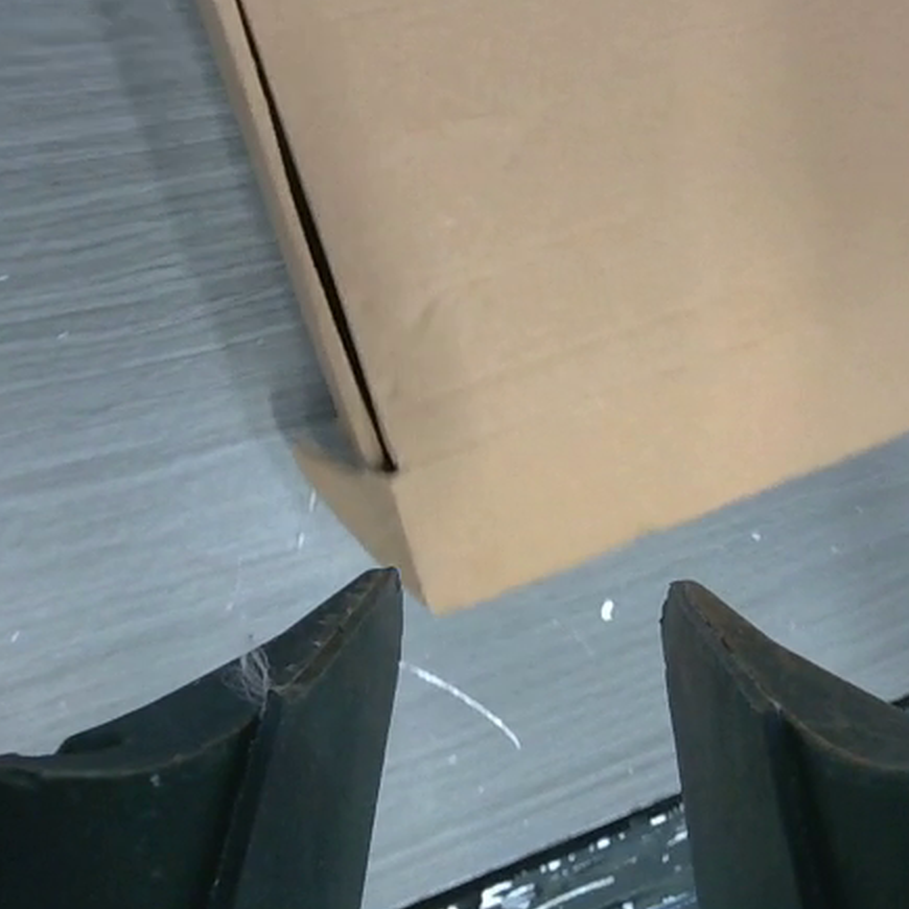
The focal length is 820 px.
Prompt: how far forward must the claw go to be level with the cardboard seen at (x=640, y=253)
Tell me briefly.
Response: The approach depth from the fingertips to the cardboard seen at (x=640, y=253) is about 12.2 centimeters.

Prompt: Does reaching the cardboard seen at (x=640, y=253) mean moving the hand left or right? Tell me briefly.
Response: Relative to my fingers, the cardboard seen at (x=640, y=253) is on my right.

